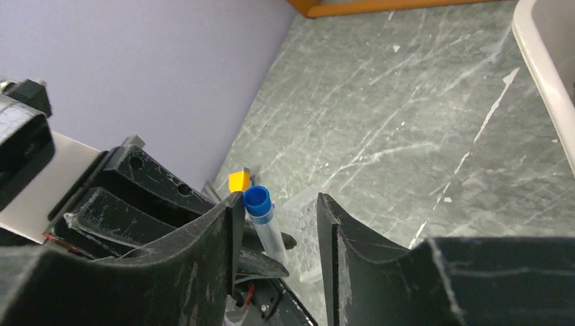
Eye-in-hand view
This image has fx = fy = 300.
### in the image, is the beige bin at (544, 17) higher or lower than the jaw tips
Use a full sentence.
The beige bin at (544, 17) is higher in the image.

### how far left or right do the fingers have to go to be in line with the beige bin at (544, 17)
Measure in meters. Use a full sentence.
The lateral move that lines the hand up with the beige bin at (544, 17) is 0.201 m to the right.

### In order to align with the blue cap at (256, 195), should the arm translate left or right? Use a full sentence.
Relative to my fingers, the blue cap at (256, 195) is on my left.

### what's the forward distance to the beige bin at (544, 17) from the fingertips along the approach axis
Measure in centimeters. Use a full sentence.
The remaining forward travel before the fingers are even with the beige bin at (544, 17) is 15.2 cm.

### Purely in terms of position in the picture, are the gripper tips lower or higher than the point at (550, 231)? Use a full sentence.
In the picture, the gripper tips appear higher than the point at (550, 231).

